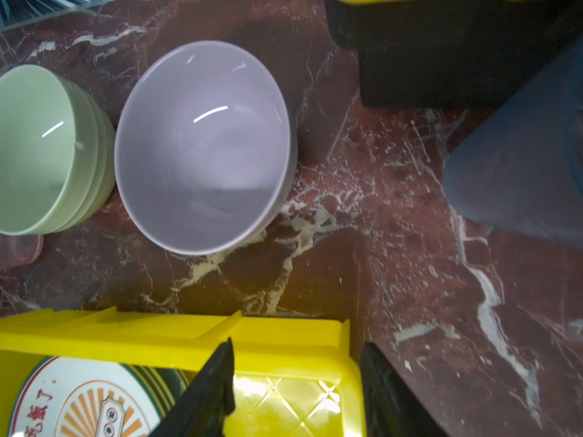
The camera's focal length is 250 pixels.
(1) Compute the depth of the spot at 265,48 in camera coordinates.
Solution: 25 cm.
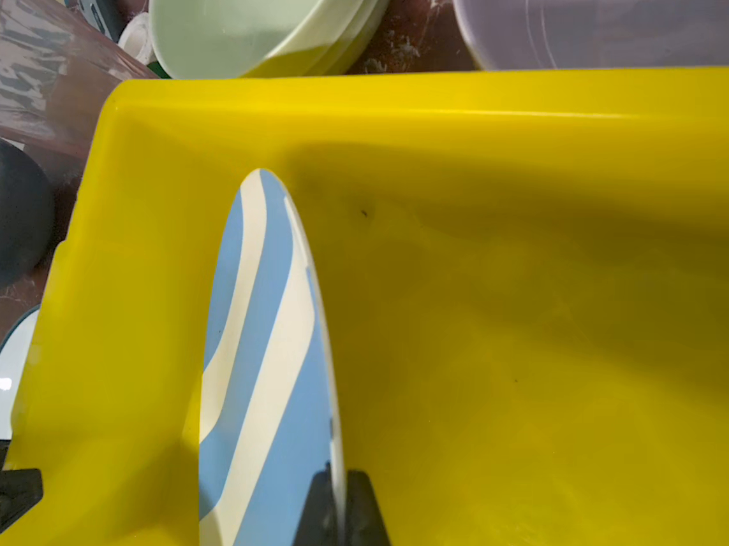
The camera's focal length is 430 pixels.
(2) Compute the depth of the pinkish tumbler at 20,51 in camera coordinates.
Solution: 20 cm.
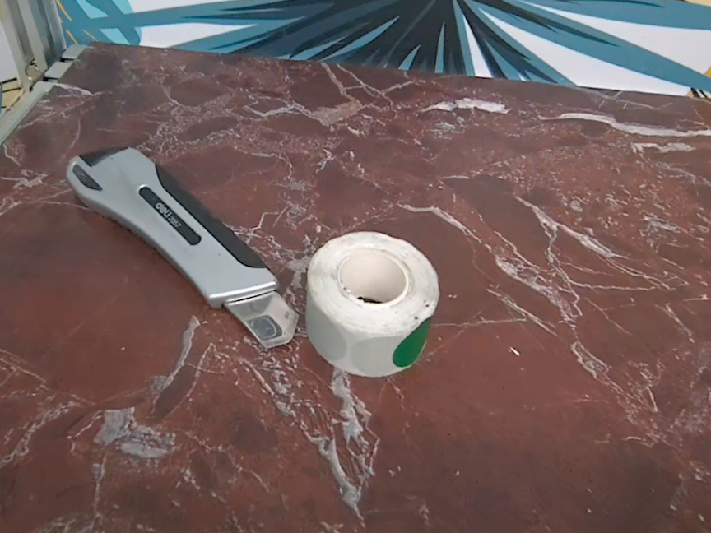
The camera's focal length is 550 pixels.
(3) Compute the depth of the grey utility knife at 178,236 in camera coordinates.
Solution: 25 cm.
